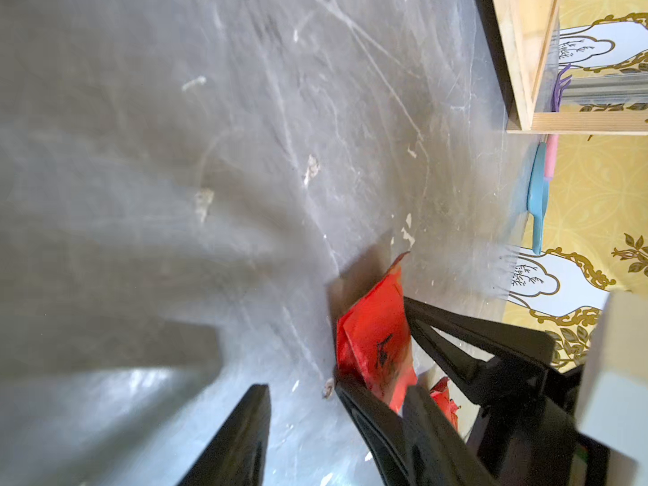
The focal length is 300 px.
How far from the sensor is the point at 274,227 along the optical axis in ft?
0.35

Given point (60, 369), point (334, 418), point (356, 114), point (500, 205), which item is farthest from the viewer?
point (500, 205)

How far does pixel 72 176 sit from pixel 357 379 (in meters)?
0.14

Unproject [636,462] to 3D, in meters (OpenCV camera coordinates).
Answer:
(0.084, 0.056, 0.081)

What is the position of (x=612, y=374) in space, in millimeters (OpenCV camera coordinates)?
(70, 30, 72)

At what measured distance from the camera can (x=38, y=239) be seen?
62 millimetres

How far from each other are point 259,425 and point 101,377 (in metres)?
0.04

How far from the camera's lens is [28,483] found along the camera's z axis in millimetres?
70

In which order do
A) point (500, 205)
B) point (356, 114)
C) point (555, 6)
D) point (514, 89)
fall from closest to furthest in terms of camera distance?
point (356, 114), point (514, 89), point (555, 6), point (500, 205)

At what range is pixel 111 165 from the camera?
0.222 feet

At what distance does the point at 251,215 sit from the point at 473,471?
0.08 metres

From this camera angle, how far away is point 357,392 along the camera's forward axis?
149 mm

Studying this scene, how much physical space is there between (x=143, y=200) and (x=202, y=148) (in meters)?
0.02

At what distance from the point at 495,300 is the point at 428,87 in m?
0.47

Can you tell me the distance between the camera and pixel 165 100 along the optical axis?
72 millimetres

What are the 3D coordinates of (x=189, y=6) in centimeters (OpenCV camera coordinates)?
(-3.2, -5.4, 7.2)

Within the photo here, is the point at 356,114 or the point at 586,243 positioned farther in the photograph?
the point at 586,243

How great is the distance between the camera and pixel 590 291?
63.4cm

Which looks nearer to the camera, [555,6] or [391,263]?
[391,263]

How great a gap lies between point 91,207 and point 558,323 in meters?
0.84

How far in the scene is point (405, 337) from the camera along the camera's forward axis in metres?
0.18

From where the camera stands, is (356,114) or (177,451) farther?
(356,114)

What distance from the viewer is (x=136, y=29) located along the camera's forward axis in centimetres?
6.5
